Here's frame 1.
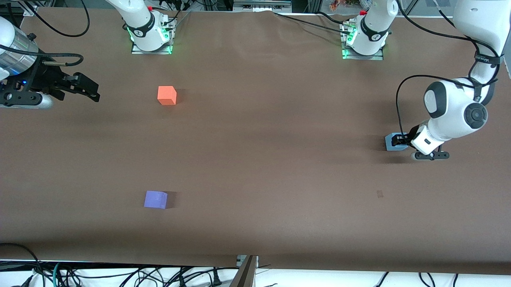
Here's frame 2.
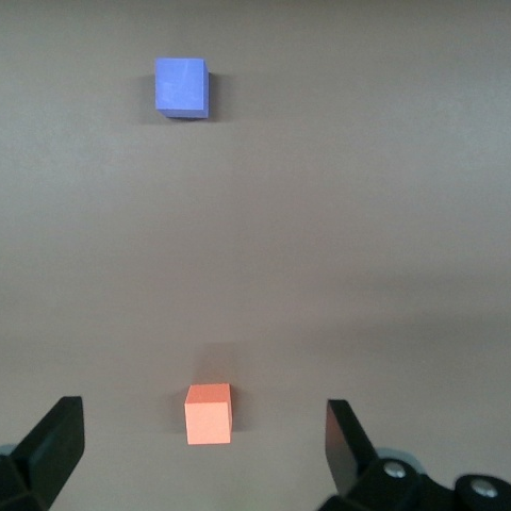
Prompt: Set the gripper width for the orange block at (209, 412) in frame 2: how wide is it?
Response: 6.4 cm

